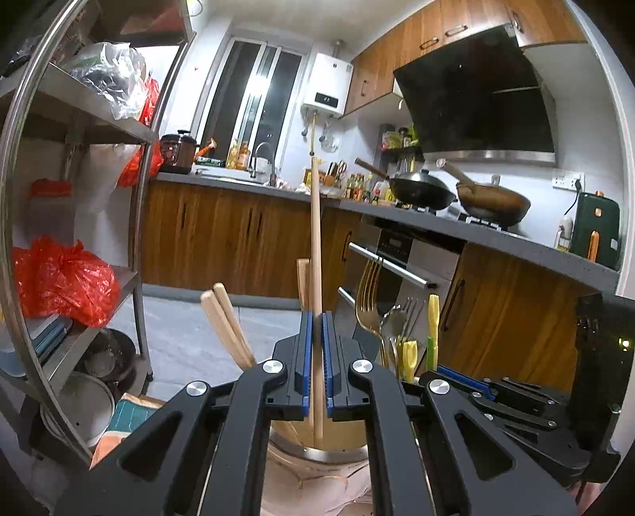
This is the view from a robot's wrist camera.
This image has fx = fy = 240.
Input: Find a metal shelf rack. Give the pixel, then the depth in mm.
Output: <134, 131>, 404mm
